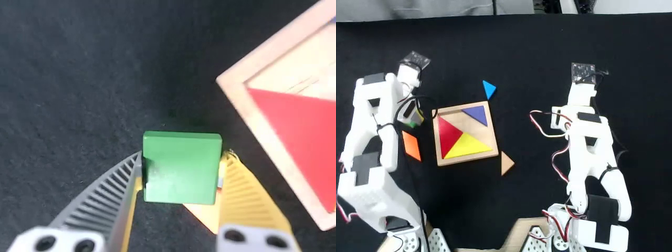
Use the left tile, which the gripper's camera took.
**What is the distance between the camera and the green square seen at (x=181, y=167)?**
About 4.8 inches.

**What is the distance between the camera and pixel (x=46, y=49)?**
About 5.6 inches.

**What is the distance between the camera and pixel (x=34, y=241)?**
About 2.7 inches.

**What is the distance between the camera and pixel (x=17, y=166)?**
About 6.8 inches.

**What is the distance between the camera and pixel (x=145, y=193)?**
About 5.0 inches.

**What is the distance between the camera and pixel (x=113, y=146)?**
About 6.3 inches.

